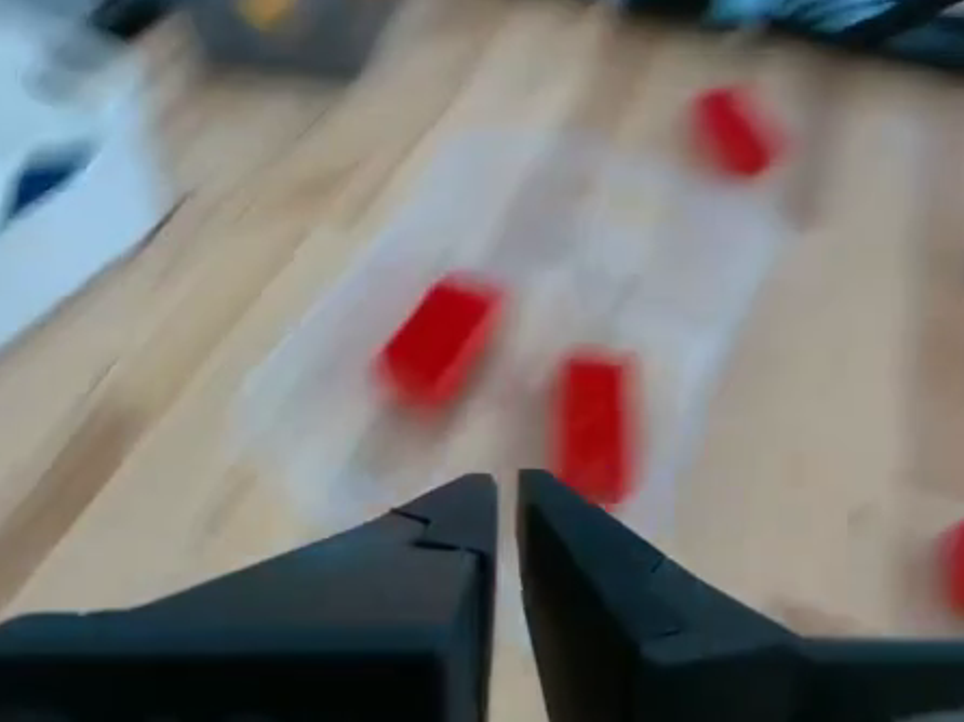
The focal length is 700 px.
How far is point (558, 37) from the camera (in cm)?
52.7
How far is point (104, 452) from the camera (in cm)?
31.3
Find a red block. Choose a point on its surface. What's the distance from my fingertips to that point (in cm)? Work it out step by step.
Where the fingertips would meet: at (504, 502), depth ≈ 11.0 cm
Red block: at (429, 355), depth ≈ 31.2 cm
Ahead = object depth − fingertip depth = 31.2 − 11.0 = 20.2 cm
Right of the fingertips ≈ -1.5 cm
Down from the fingertips ≈ -3.0 cm
Total distance = √(ahead² + right² + down²) = √(20.2² + (-1.5)² + (-3.0)²) = 20.5 cm
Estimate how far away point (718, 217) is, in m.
0.411
